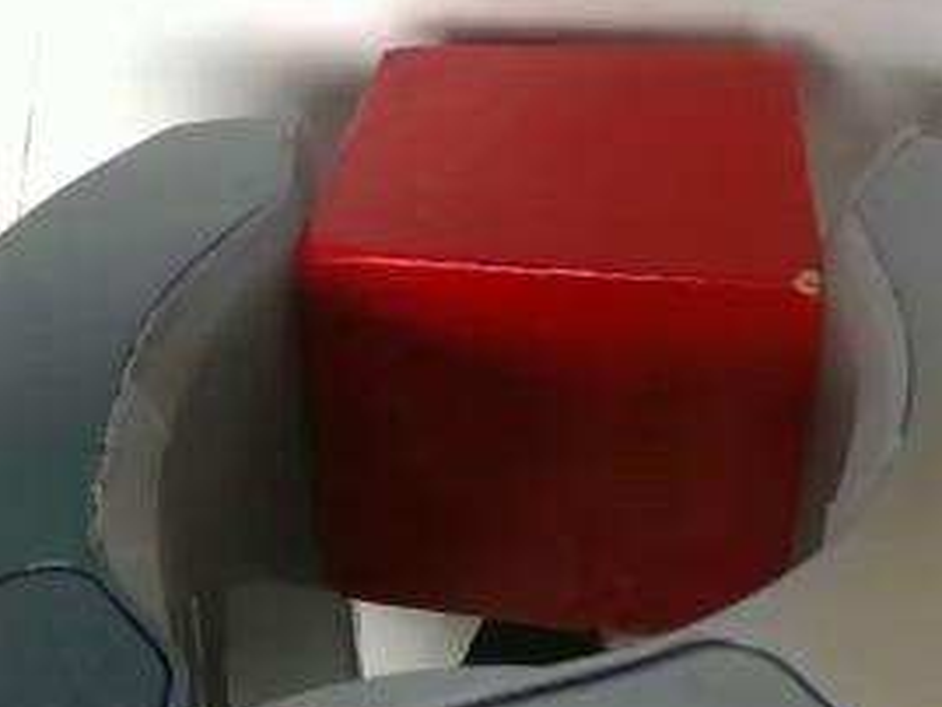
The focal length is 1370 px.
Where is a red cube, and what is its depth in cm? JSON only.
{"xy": [565, 323], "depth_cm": 10.4}
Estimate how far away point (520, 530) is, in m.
0.116
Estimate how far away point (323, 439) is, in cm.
11.6
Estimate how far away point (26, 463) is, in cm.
8.2
